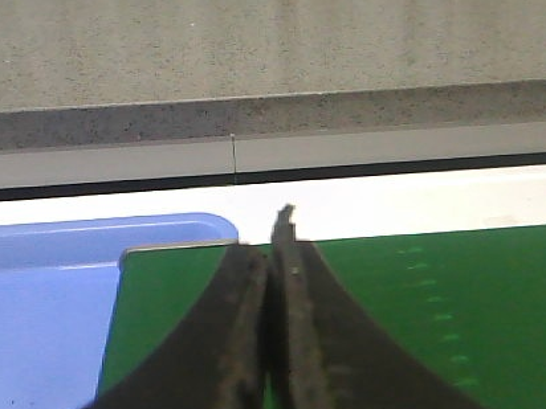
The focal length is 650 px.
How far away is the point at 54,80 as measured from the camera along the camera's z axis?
2.016 feet

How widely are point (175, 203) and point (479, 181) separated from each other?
0.284 m

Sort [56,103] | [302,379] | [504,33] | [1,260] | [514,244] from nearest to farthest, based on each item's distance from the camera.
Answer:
1. [302,379]
2. [514,244]
3. [1,260]
4. [56,103]
5. [504,33]

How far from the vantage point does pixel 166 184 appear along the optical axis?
62.7 cm

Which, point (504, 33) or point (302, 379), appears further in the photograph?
point (504, 33)

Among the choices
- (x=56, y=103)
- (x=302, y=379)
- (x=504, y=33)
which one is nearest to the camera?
(x=302, y=379)

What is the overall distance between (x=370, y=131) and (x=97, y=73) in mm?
269

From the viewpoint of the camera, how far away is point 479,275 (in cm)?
41.4

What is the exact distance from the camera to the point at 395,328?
1.263ft

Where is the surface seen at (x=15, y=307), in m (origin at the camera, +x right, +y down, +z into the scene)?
(-0.194, 0.077, 0.502)

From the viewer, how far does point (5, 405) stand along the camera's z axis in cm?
43.2

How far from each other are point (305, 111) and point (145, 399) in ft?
1.715

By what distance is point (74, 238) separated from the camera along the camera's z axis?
52.6 centimetres

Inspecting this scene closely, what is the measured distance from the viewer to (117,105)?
0.566 meters

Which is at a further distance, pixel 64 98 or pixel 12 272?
pixel 64 98

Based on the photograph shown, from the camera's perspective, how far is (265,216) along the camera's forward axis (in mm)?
584

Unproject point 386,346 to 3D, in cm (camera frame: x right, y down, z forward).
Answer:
(1.3, 1.7, 8.0)

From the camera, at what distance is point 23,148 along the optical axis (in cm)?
58.7

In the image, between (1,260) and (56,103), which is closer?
(1,260)

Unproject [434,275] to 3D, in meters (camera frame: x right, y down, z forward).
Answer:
(0.101, 0.044, 0.417)

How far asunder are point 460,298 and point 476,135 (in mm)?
257

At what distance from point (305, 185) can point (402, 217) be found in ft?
0.321

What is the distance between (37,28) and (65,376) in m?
0.446
